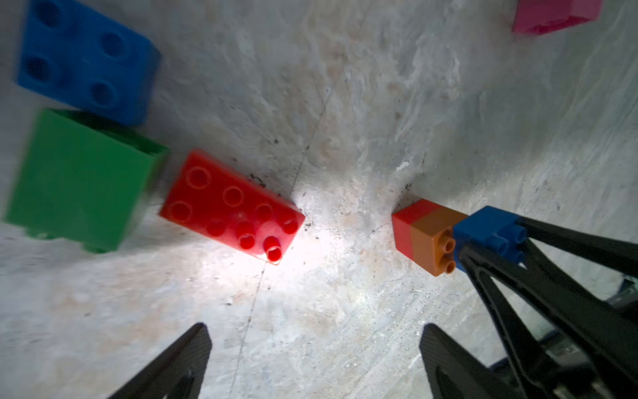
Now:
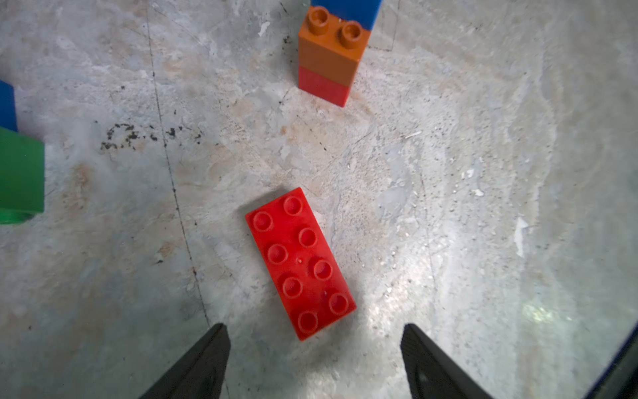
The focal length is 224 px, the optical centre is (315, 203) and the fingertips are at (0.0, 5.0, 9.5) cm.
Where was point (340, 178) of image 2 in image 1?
[369, 298]
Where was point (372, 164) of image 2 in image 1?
[388, 297]
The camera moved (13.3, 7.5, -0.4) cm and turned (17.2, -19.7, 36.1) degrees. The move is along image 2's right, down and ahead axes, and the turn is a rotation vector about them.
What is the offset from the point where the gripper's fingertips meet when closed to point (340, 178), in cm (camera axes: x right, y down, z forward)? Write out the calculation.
In image 1: (369, 298)
Lens distortion: small
With the camera's turn undone = (369, 298) rotated by (-17.2, 19.7, -36.1) degrees = (576, 315)
Parallax in x = 576 − 340 = 236 px
Pixels from centre = 576 − 315 = 261 px
Depth = (focal length × move right − pixels from centre × move ahead) / parallax = (224 × 13.3 − 261 × (-0.4)) / 236 = (2979.2 − (-104.4)) / 236 = 3083.6 / 236 = 13.1 cm
Right of the camera = (x − centre x) × depth / focal length = (340 − 315) × 13.1 / 224 = 1.5 cm
Down from the camera = (y − centre y) × depth / focal length = (178 − 203) × 13.1 / 224 = -1.5 cm
Offset = (right, down, depth) − fingertips = (1.5, -1.5, 13.1) − (0.0, 5.0, 9.5) = (1.5, -6.5, 3.6) cm
Would closing now pinch that exact spot? no
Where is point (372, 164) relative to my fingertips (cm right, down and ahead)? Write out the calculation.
In image 1: (388, 297)
Lens distortion: small
With the camera's turn undone = (388, 297) rotated by (-17.2, 19.7, -36.1) degrees = (603, 299)
Parallax in x = 603 − 372 = 231 px
Pixels from centre = 603 − 315 = 288 px
Depth = (focal length × move right − pixels from centre × move ahead) / parallax = (224 × 13.3 − 288 × (-0.4)) / 231 = (2979.2 − (-115.2)) / 231 = 3094.4 / 231 = 13.4 cm
Right of the camera = (x − centre x) × depth / focal length = (372 − 315) × 13.4 / 224 = 3.4 cm
Down from the camera = (y − centre y) × depth / focal length = (164 − 203) × 13.4 / 224 = -2.3 cm
Offset = (right, down, depth) − fingertips = (3.4, -2.3, 13.4) − (0.0, 5.0, 9.5) = (3.4, -7.3, 3.9) cm
Would closing now pinch that exact spot? no
